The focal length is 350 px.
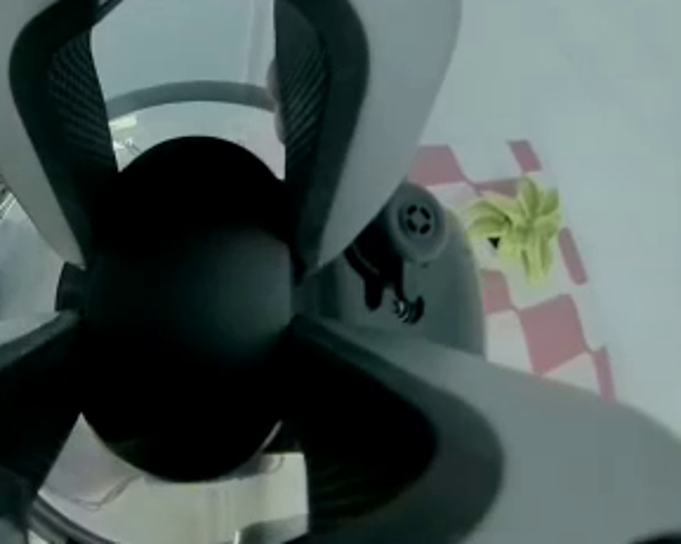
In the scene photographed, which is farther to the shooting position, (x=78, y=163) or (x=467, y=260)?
(x=467, y=260)

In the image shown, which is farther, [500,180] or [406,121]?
[500,180]

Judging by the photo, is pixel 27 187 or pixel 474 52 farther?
pixel 474 52

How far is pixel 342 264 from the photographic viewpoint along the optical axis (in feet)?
0.463

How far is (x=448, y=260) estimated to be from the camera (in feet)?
0.478

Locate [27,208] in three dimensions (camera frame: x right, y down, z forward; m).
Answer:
(-0.092, -0.013, 0.079)

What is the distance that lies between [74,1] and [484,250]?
1.112 ft

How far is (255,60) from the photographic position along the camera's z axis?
2.261 feet

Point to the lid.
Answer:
(156, 540)

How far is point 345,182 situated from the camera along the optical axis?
10.1cm

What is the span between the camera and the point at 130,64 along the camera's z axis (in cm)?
58.9

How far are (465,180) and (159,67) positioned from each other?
66.3cm

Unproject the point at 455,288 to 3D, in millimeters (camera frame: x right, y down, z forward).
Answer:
(42, 7, 145)

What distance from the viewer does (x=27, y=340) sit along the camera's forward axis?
5.2 centimetres

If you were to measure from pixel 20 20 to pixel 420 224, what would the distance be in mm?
145

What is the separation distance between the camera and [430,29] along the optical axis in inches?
2.77

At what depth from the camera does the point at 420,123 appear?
0.091 meters
